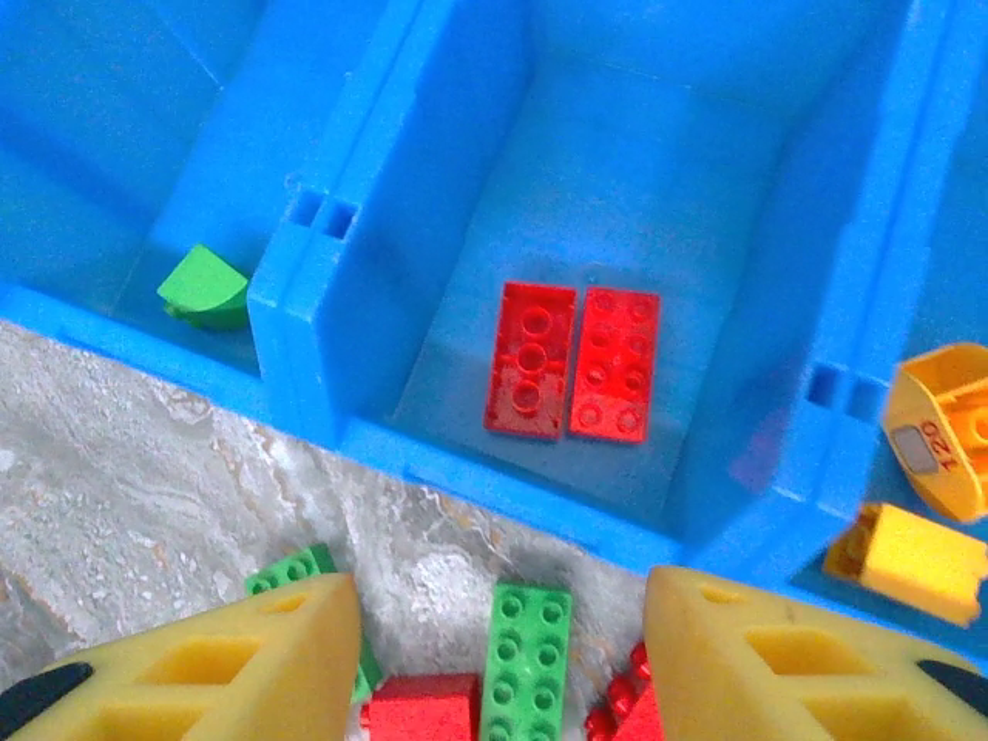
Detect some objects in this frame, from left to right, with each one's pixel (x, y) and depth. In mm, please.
green toy brick: [203, 290], 260 mm
blue plastic bin: [309, 219], 182 mm
red toy brick: [439, 707], 224 mm
green toy brick: [525, 675], 235 mm
red toy brick: [531, 352], 255 mm
red toy brick: [619, 328], 255 mm
yellow toy brick: [936, 417], 220 mm
yellow toy brick: [937, 570], 215 mm

